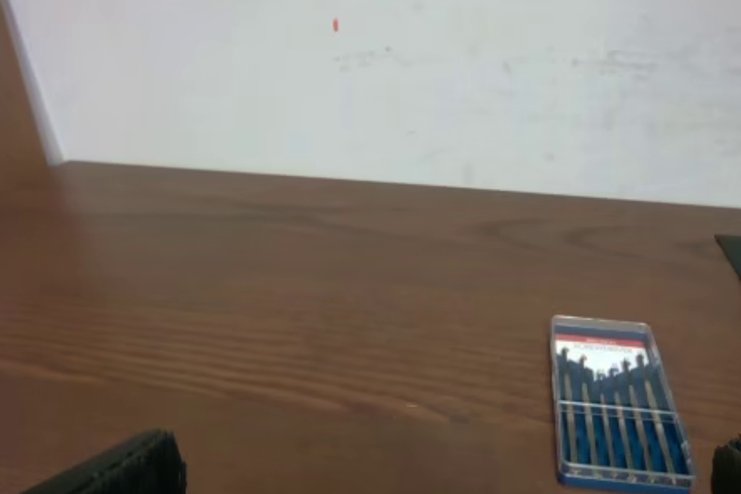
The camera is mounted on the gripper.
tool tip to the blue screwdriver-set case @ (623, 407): 9.8 in.
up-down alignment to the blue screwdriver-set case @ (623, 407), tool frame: Down: 5.5 in.
